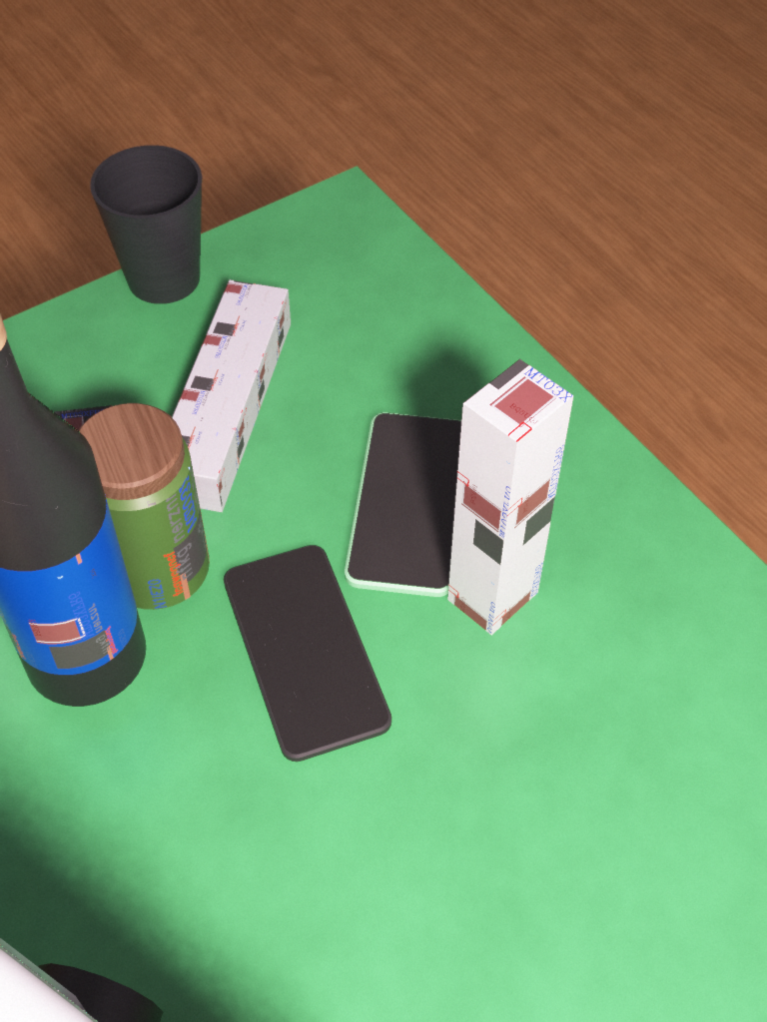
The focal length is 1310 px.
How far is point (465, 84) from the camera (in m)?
2.67
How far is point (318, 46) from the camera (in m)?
2.74
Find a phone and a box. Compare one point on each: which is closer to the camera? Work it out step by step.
Phone: at (306, 653), depth ≈ 81.8 cm
Box: at (505, 492), depth ≈ 71.7 cm
Comparison: 71.7 < 81.8
Answer: box
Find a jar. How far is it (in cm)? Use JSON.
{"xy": [151, 501], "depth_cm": 75.5}
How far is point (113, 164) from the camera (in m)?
0.97
